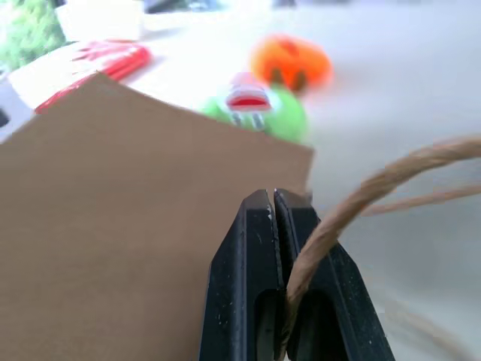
How long is the orange plush toy at (286,60), measured along its longest visible side, in m? A rough figure will do. Answer in a sentence. End to end, the orange plush toy at (286,60) spans about 0.09 meters.
